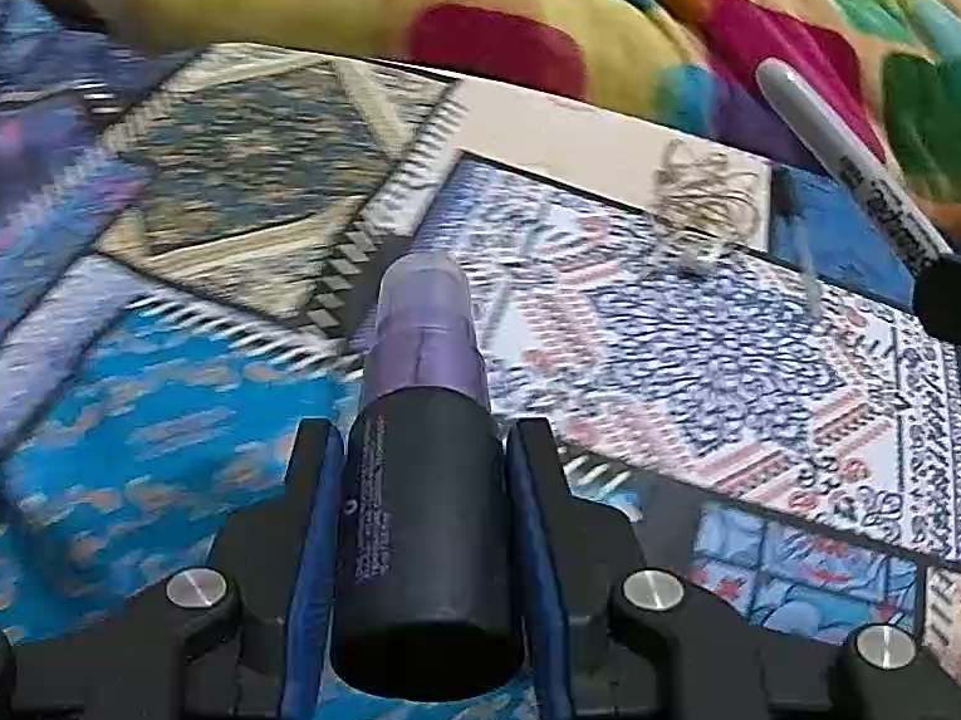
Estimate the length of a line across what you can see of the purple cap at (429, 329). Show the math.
Physical size: about 1.8 cm
Opposite edges: (373, 327), (474, 331)
Size in the image = sqrt((474 - 373)^2 + (331 - 327)^2) = 101 px
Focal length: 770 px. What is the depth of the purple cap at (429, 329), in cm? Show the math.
Distance from the camera = focal length * physical size / size in the image = 770 * 1.8 / 101 = 13.7 cm
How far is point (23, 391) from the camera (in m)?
0.306
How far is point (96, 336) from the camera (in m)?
0.338
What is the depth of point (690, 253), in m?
0.418
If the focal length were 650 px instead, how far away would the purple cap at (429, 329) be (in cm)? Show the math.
Distance from the camera = focal length * physical size / size in the image = 650 * 1.8 / 101 = 11.6 cm
